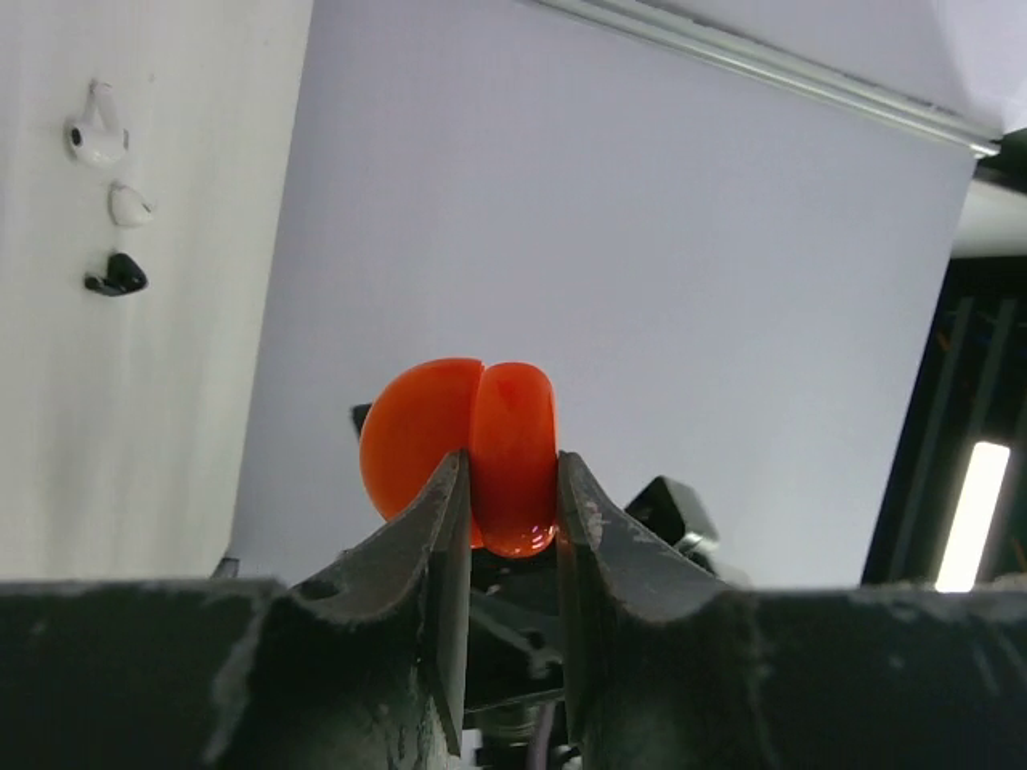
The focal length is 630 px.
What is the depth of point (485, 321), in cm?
76.5
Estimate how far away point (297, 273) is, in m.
0.71
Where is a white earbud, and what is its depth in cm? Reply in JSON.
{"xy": [98, 145], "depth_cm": 20.7}
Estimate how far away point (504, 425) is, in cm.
13.8
